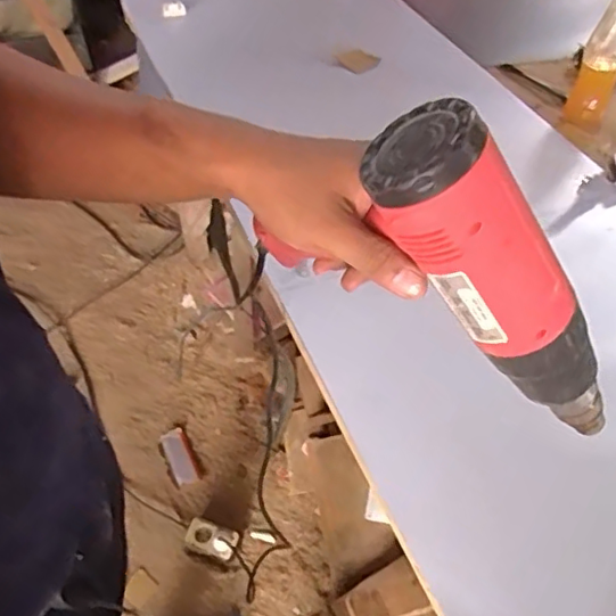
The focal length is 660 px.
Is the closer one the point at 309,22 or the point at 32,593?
the point at 32,593

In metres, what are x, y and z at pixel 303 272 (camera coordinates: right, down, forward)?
(-0.005, -0.039, 0.721)

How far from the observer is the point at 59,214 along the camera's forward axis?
2159 mm

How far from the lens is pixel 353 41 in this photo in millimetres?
1112

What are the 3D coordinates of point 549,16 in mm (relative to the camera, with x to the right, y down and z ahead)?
(486, -587, 1310)

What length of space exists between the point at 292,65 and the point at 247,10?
0.615 feet

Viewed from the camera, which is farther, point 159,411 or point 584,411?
point 159,411

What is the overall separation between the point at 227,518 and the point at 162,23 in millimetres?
1000

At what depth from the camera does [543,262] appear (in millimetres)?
362

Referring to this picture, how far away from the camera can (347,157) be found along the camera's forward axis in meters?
0.395

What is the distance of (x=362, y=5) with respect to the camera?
118.7 centimetres

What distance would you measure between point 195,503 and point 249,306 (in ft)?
1.506

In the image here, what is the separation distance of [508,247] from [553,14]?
118.2 centimetres

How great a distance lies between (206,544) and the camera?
1.380 metres

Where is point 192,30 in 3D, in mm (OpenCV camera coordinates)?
(-202, -490, 1167)

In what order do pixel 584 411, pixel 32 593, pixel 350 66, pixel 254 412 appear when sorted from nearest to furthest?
pixel 32 593 → pixel 584 411 → pixel 350 66 → pixel 254 412

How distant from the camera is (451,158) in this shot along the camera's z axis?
31.0cm

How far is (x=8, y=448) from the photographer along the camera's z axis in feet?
1.180

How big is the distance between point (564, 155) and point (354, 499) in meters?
0.834

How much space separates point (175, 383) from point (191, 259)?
0.439 meters

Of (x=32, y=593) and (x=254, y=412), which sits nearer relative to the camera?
(x=32, y=593)

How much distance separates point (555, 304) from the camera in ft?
1.231

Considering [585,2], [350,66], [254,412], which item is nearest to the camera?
[350,66]
